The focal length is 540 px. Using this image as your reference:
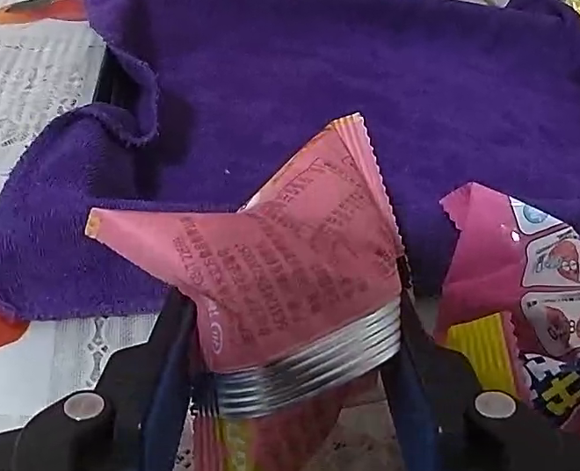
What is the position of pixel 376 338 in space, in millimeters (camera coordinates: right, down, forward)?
(16, 19, 96)

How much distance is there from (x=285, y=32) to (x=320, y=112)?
79 millimetres

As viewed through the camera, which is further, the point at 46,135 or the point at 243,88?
the point at 243,88

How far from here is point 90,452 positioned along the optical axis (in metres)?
0.071

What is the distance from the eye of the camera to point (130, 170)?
196 millimetres

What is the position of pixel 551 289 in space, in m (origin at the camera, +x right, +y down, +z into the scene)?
(0.068, 0.016, 0.130)

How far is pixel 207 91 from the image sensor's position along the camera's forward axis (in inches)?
10.54

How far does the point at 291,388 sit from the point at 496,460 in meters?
0.038

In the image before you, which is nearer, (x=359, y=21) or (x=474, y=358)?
(x=474, y=358)

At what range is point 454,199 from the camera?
163 mm

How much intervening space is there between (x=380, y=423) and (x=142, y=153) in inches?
5.38

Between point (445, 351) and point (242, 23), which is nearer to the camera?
point (445, 351)

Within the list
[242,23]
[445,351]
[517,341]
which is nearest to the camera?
[445,351]

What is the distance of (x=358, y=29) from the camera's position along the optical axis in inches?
12.89

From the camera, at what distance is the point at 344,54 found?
0.316m

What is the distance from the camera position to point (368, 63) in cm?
31.3

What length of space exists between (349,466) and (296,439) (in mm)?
62

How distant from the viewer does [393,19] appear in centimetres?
33.0

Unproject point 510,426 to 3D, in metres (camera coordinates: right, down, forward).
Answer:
(0.033, 0.030, 0.074)

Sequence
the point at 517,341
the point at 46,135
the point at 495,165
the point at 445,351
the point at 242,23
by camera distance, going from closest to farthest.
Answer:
the point at 445,351 → the point at 517,341 → the point at 46,135 → the point at 495,165 → the point at 242,23

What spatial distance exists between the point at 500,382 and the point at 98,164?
0.141m

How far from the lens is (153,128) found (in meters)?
0.207

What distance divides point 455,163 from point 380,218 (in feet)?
0.512
